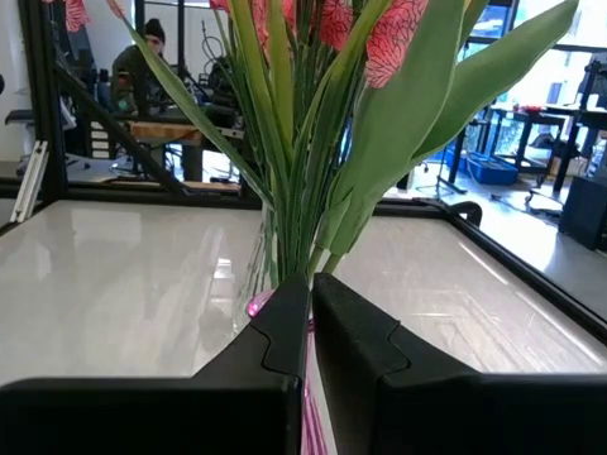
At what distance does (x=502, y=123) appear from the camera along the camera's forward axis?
5236 millimetres

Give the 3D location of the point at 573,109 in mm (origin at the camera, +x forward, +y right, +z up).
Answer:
(3768, 2415, 1061)

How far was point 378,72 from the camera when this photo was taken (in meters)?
0.124

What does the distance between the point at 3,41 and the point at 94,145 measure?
375.4 centimetres

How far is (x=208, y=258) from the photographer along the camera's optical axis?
0.564 m

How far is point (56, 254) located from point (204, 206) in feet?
0.960

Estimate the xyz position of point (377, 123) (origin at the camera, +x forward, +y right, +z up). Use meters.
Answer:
(0.133, 0.024, 0.034)

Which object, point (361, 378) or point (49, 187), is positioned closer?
point (361, 378)

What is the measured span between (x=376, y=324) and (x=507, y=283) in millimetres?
561

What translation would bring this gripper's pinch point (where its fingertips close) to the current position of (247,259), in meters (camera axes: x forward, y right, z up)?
(0.461, -0.084, -0.027)

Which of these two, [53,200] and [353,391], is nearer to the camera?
[353,391]

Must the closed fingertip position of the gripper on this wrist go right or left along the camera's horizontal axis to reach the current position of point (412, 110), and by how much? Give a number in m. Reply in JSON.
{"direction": "right", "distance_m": 0.029}

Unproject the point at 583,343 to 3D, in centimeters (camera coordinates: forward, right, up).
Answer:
(45.4, 30.2, -12.5)

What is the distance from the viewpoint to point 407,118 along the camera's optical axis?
5.09 inches

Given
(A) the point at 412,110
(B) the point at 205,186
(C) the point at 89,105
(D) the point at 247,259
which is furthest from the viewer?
(B) the point at 205,186

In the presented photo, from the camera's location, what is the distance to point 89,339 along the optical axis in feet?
1.240

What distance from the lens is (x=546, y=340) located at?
453mm

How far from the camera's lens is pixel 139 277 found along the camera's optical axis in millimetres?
498

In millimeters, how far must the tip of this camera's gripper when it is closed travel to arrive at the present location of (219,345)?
308

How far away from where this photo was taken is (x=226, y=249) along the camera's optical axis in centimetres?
59.7

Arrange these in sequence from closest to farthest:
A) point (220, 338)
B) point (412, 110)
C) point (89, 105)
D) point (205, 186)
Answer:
point (412, 110), point (220, 338), point (89, 105), point (205, 186)

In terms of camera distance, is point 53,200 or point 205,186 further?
point 205,186

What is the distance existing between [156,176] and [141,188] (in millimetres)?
57

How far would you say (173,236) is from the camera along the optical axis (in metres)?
0.625

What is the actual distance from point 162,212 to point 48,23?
0.361 m

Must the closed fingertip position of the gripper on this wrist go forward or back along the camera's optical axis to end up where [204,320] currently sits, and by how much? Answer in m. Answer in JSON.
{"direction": "forward", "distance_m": 0.315}

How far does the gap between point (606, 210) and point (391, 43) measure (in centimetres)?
383.8
